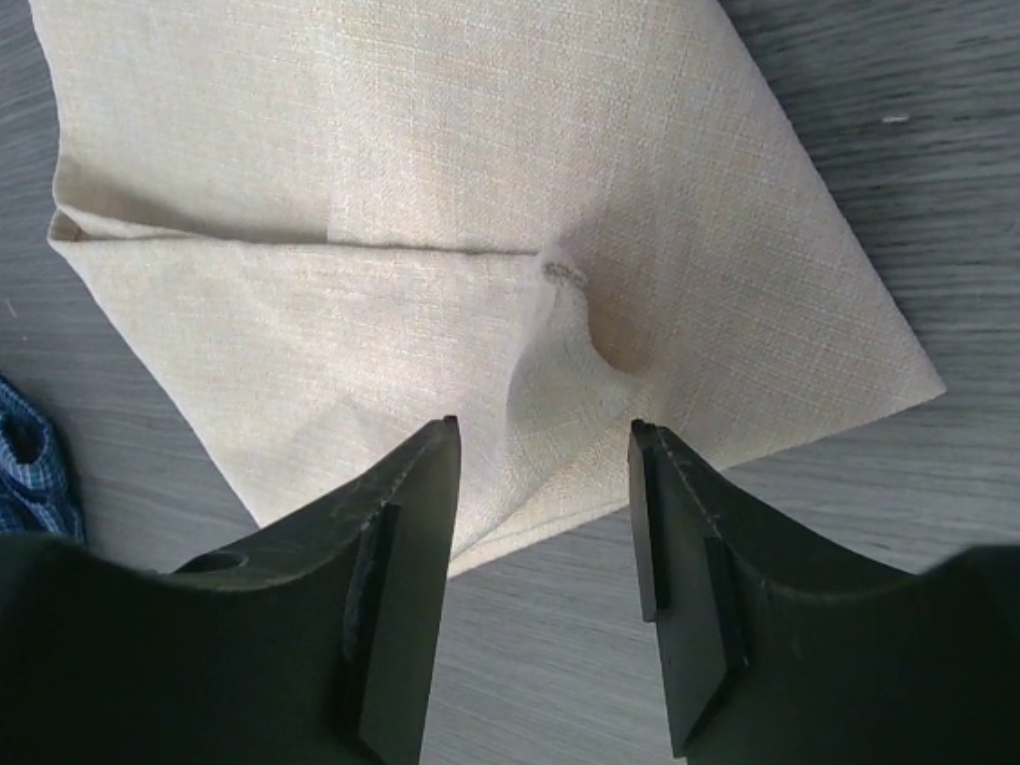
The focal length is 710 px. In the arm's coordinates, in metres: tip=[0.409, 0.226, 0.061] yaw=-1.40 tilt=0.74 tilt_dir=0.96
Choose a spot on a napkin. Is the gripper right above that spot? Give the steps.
Napkin: at (447, 160)
Spot straight below the gripper: (577, 419)
Offset right in the picture ≈ -0.050 m
Offset up in the picture ≈ 0.052 m
Picture right, in the arm's axes = (cos(yaw), sin(yaw)) = (cos(-1.40), sin(-1.40)) = (0.170, -0.985)
Picture up, in the arm's axes = (-sin(yaw), cos(yaw)) = (0.985, 0.170)
Move = offset right × picture right + offset up × picture up = -0.050 × (0.170, -0.985) + 0.052 × (0.985, 0.170) = (0.043, 0.058) m
New position = tip + move = (0.409, 0.226) + (0.043, 0.058) = (0.452, 0.284) m
Length of the move = √(0.043² + 0.058²) = 0.072 m
Lined up (within 0.02 m)? 0.072 ≥ 0.02, so no
